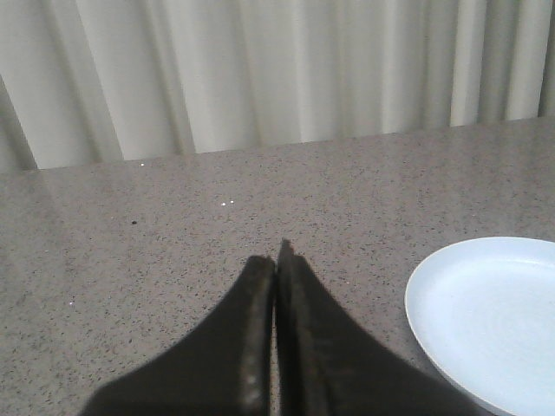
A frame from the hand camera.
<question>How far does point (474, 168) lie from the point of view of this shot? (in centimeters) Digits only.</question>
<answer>54.8</answer>
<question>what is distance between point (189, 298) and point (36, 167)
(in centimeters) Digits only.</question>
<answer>50.8</answer>
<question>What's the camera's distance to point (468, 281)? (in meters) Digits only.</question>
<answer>0.374</answer>
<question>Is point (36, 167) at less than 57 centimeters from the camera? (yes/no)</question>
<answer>no</answer>
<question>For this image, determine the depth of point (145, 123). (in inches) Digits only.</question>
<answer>27.6</answer>
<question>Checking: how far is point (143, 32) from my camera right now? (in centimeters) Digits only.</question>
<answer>63.7</answer>
